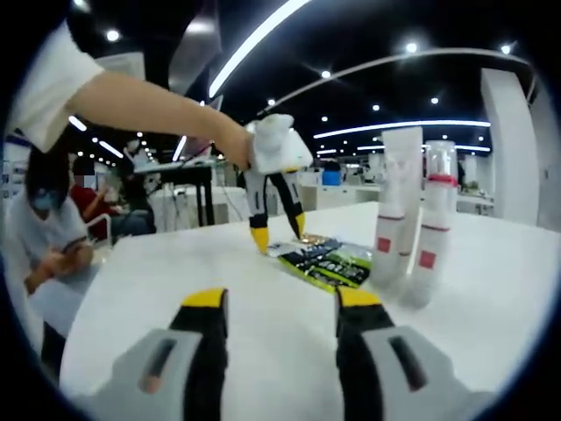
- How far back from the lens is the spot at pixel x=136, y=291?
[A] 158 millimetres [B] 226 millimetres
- A
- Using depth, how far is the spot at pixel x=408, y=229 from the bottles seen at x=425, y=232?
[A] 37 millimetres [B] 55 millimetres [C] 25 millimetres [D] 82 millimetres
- B
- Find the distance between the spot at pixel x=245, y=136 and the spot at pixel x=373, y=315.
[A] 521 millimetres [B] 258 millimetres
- B
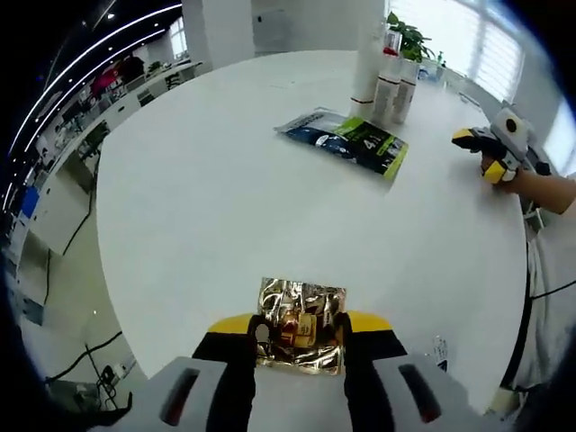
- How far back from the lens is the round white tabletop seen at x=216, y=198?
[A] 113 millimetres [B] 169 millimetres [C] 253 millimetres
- B
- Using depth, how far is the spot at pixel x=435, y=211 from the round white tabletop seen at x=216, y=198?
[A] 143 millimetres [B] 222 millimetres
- B
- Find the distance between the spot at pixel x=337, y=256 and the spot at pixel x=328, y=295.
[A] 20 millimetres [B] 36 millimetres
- B
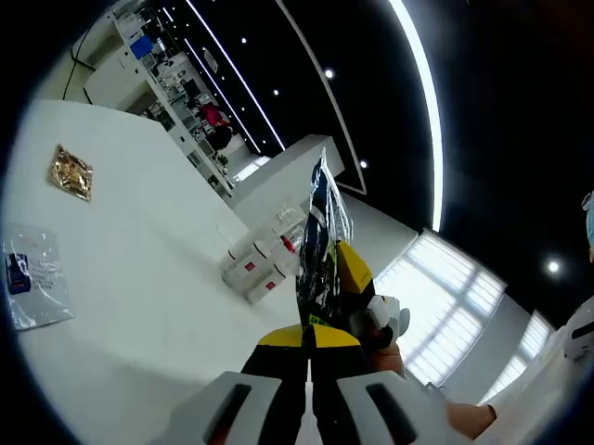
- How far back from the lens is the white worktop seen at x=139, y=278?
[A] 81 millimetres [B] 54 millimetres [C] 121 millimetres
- C
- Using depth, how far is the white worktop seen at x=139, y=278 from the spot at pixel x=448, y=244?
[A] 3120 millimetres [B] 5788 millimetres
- A
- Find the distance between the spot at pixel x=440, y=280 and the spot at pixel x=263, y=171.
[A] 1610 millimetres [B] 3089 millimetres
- B
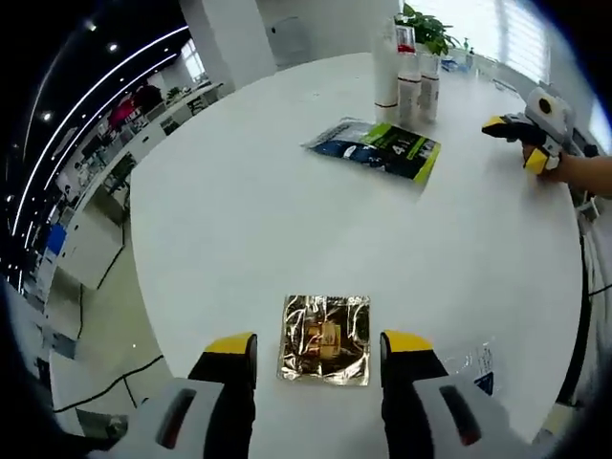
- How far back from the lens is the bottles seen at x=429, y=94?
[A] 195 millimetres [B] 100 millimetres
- A
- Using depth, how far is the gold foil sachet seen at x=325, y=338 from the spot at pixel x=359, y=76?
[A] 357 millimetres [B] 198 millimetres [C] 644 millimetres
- C
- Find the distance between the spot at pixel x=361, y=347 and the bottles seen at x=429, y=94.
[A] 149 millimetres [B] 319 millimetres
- B
